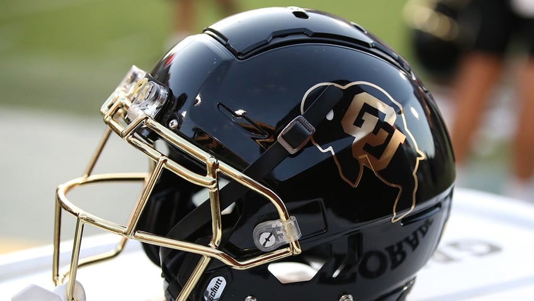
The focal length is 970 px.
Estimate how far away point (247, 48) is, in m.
0.850
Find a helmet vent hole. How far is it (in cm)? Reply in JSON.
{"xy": [295, 271], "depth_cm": 99.9}
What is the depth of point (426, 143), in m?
0.883
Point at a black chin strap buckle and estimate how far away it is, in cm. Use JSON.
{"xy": [296, 134], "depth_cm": 81.6}
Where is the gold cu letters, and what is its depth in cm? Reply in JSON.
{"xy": [372, 130], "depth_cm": 84.5}
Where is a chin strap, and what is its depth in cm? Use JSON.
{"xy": [261, 165], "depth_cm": 81.5}
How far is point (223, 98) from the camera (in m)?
0.830
